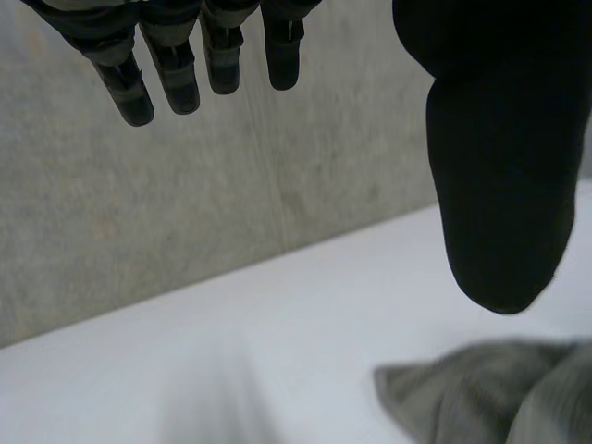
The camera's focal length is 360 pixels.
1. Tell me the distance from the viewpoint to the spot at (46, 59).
53.7 cm
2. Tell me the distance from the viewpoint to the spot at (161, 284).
66.4 cm
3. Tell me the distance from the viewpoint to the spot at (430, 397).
29.7 cm
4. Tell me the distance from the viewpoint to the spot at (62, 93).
55.2 cm
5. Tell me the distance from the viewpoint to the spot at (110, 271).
63.1 cm
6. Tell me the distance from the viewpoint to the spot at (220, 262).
69.3 cm
